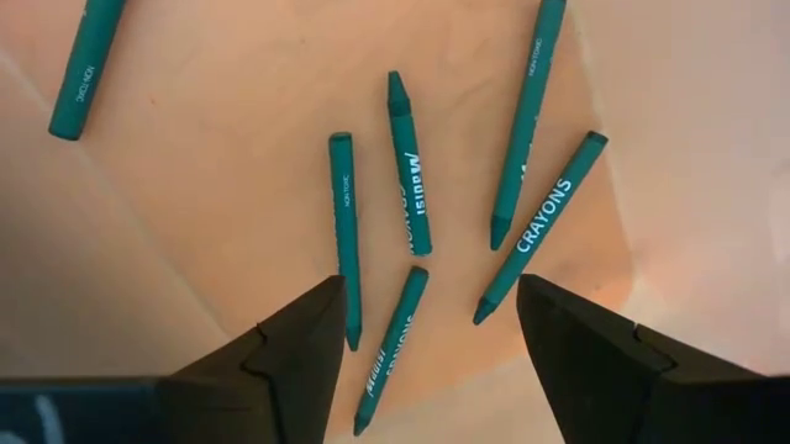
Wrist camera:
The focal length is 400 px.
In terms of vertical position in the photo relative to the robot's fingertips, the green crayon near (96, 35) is further up.
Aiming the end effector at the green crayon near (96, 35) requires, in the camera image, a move up.
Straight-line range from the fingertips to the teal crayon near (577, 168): 3.0 in.
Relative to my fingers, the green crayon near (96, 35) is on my left.
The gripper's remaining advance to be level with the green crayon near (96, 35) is 1.1 in.
